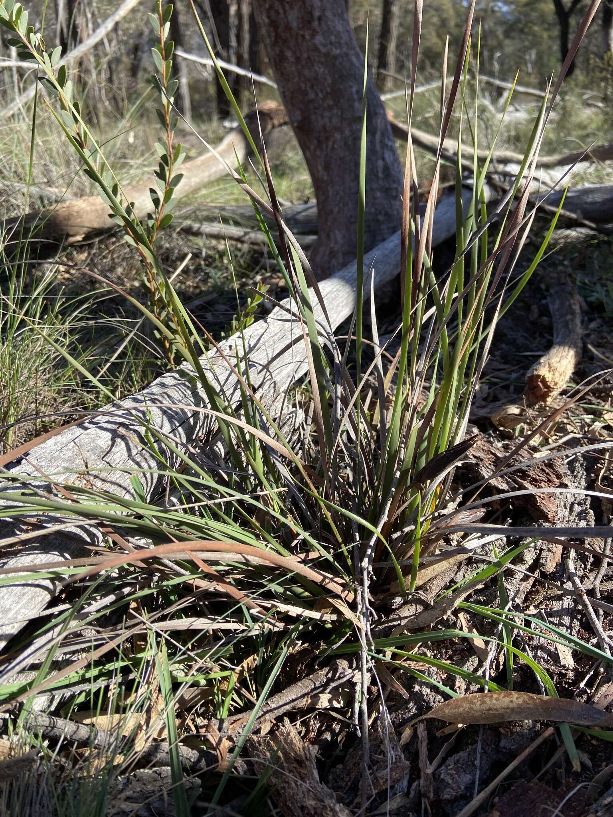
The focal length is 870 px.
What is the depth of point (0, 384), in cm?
145.3
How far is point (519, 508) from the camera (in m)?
1.38
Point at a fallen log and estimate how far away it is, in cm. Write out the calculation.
Position in the image: (562, 343)
Edges: (544, 402), (572, 279)
Span in the image = √((572 - 544)² + (402 - 279)²) = 126 px
True span ≈ 24.0 cm
Depth = focal length · true span / span in the image = 870 · 24.0 / 126 = 165.7 cm
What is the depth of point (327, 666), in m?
1.23
